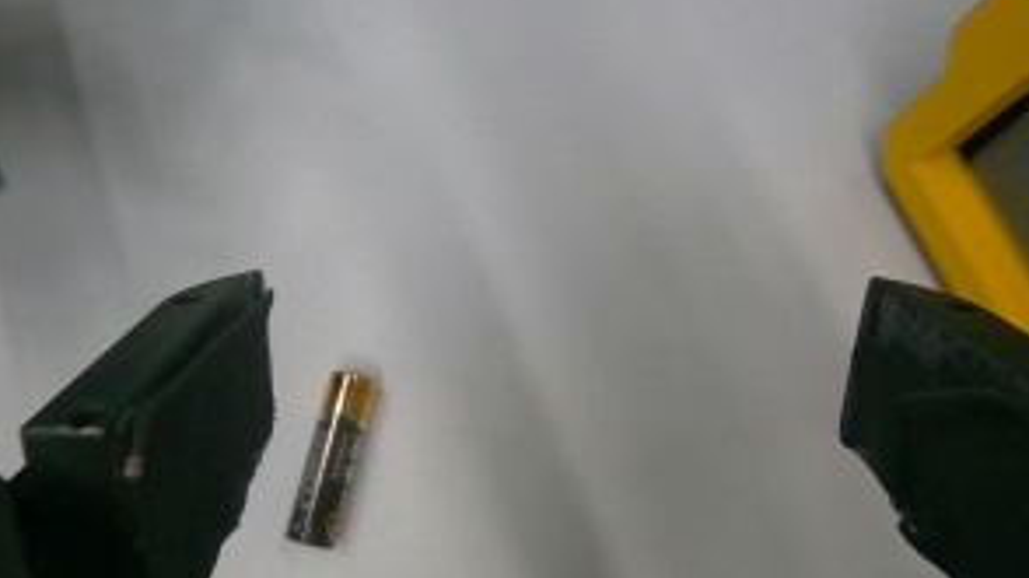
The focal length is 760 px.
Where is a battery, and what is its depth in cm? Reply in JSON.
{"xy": [316, 527], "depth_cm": 20.9}
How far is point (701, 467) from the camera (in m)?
0.233
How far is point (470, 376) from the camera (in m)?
0.238
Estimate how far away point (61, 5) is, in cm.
27.3
